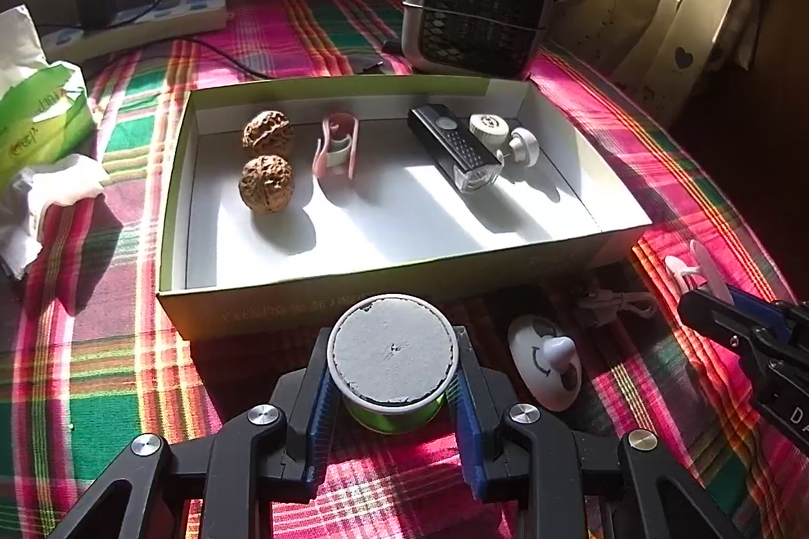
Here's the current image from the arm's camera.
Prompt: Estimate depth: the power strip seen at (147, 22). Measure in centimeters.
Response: 30.8 cm.

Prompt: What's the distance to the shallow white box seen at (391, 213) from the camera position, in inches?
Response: 8.2 in.

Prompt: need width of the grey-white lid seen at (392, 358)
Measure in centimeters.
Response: 3.4 cm.

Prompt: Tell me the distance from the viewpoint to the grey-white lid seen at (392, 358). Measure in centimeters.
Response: 9.7 cm.

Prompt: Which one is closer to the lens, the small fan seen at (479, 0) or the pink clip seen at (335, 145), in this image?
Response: The pink clip.

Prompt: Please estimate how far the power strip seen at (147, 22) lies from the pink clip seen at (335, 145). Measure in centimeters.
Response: 28.9 cm.

